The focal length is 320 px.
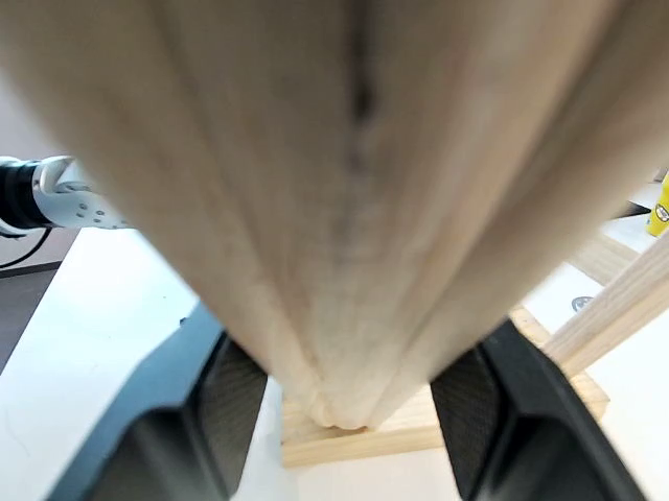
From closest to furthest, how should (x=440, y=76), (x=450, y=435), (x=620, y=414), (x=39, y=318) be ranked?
(x=440, y=76) → (x=450, y=435) → (x=620, y=414) → (x=39, y=318)

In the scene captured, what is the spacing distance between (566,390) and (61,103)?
90 millimetres

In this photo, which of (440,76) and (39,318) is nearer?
(440,76)

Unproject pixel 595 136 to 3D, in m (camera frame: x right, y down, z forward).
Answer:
(0.034, -0.017, 0.041)

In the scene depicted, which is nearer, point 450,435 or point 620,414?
point 450,435

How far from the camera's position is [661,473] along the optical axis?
8.07 inches

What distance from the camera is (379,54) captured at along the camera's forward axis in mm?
37

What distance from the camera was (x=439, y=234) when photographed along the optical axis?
0.05 m

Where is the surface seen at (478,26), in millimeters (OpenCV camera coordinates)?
(16, -28, 36)

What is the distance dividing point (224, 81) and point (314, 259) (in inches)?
1.10

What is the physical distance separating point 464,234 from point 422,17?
2.9 cm

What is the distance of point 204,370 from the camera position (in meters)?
0.06

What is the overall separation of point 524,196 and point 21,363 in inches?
15.53

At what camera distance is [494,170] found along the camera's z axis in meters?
0.04

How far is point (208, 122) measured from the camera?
1.65 inches

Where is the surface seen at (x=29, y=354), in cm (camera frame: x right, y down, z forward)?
(-28.0, 8.0, 28.4)

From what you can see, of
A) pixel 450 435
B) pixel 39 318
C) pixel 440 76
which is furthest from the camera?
pixel 39 318

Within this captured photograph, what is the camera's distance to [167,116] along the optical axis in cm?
4.1

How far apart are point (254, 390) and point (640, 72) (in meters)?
0.09

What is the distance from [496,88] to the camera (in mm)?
40

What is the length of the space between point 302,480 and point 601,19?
0.791 ft

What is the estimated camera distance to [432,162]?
4.4 centimetres
